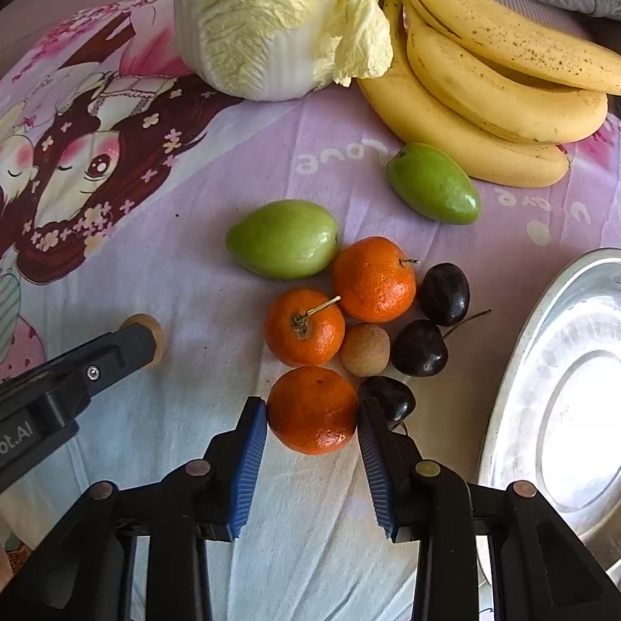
Moving rightward in the image from the dark cherry seen at (x=419, y=353), is the gripper heading away from or toward the green fruit seen at (x=289, y=240)?
away from
Would a gripper starting at the right edge of the image have less or more risk of hitting the steel bowl seen at (x=548, y=422) than one at the left edge?
more
Numbering them 1 and 2 from the right in this photo, which gets number 1, the green fruit seen at (x=289, y=240) or the dark cherry seen at (x=419, y=353)?
the dark cherry
In a coordinate system for this image where y increases upward, would the green fruit seen at (x=289, y=240) get a lower y value than the dark cherry seen at (x=419, y=353)?
no
